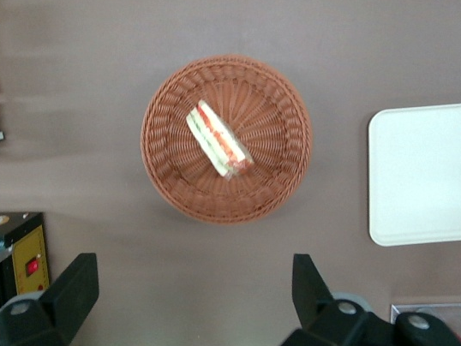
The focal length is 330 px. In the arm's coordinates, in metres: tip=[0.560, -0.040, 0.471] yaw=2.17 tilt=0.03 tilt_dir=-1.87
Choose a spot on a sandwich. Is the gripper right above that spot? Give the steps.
Sandwich: pixel (218, 142)
Where the gripper would land: (218, 155)
Error right in the image ≈ 0.002 m
Error up in the image ≈ 0.018 m
Image right, in the arm's axes = (cos(yaw), sin(yaw)) = (cos(2.17), sin(2.17)) = (-0.564, 0.826)
Image up, in the arm's axes = (-sin(yaw), cos(yaw)) = (-0.826, -0.564)
Move = error right × image right + error up × image up = 0.002 × (-0.564, 0.826) + 0.018 × (-0.826, -0.564) = (-0.016, -0.008) m
New position = tip + move = (0.560, -0.040) + (-0.016, -0.008) = (0.544, -0.048) m
Length of the move = √((-0.016)² + (-0.008)²) = 0.018 m
Lined up (within 0.02 m)? 0.018 < 0.02, so yes
